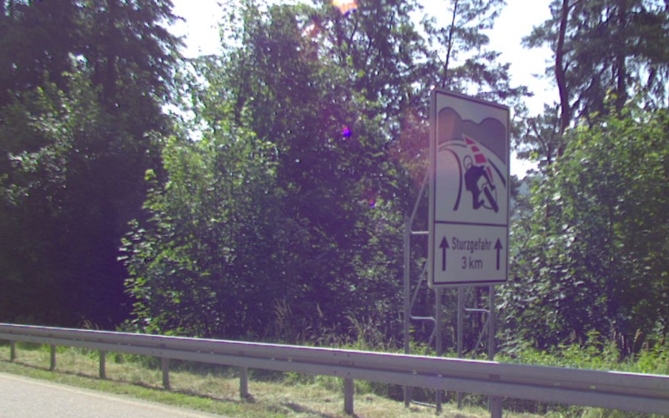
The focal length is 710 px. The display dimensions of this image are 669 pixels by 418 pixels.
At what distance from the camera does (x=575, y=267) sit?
1301 cm

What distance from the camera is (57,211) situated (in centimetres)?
2759

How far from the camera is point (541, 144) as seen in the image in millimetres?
23089

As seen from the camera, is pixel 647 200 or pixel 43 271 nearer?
pixel 647 200

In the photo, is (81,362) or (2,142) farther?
(2,142)

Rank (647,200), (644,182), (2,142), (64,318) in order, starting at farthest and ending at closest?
1. (64,318)
2. (2,142)
3. (644,182)
4. (647,200)

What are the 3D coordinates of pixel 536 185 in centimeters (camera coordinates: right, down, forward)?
(1406, -160, 4874)

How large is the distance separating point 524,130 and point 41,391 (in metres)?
17.3

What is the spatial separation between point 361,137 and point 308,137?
179 cm

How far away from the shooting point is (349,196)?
73.4ft

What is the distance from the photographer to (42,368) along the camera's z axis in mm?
13498

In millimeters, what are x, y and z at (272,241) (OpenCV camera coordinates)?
(-1390, 744, 16757)

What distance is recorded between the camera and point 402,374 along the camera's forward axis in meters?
7.29

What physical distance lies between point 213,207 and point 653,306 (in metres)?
9.25

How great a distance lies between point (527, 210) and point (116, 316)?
30239mm

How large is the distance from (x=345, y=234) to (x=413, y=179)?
71.1ft

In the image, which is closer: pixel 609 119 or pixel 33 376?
pixel 33 376

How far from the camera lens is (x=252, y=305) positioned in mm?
16334

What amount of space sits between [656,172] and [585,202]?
61.4 inches

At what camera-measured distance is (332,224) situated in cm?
2207

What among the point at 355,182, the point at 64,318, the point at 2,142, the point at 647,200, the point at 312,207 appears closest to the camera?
the point at 647,200

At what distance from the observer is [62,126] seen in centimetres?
2865

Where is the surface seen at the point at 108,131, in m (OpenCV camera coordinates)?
(-8.00, -2.63, 26.62)
